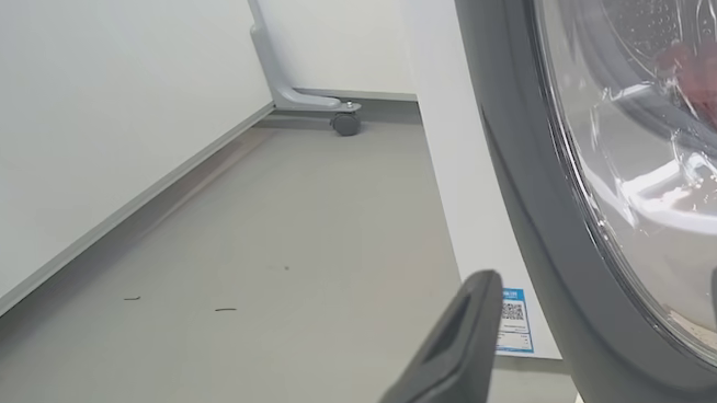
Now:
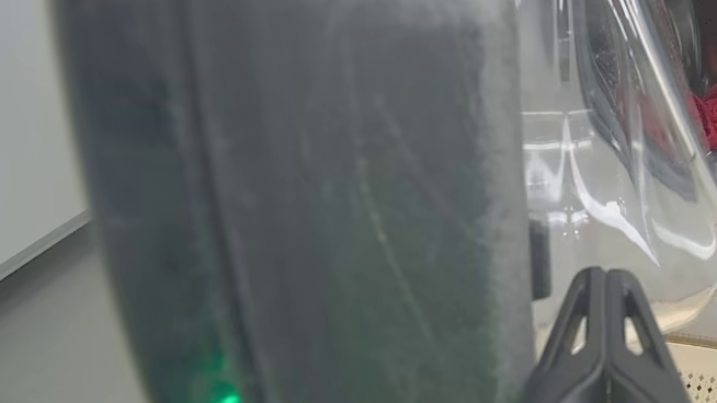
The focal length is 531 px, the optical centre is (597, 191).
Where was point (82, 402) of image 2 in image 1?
out of view
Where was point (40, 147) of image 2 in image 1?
[36, 172]
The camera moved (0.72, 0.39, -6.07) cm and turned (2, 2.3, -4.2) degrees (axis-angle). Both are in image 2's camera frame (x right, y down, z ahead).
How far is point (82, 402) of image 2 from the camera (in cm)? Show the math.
In image 1: out of view, so can't triangulate
Depth ≈ 58.0 cm
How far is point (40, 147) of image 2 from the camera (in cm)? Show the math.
In image 1: (36, 172)
Lens distortion: too large to triangulate
Depth ≈ 70.4 cm
